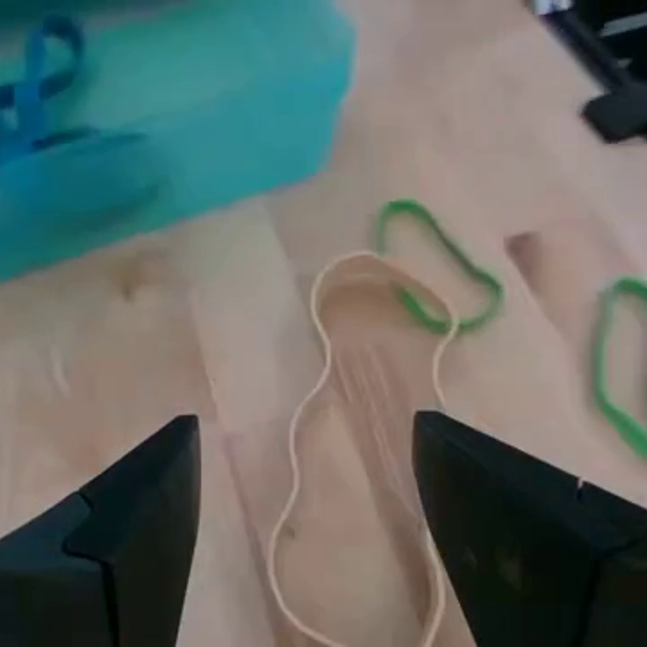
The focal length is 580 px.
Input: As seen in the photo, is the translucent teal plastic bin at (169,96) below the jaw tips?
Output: No
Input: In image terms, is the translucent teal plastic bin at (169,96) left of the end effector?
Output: Yes
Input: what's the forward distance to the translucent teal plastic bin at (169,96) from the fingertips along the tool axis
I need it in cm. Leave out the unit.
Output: 25.0
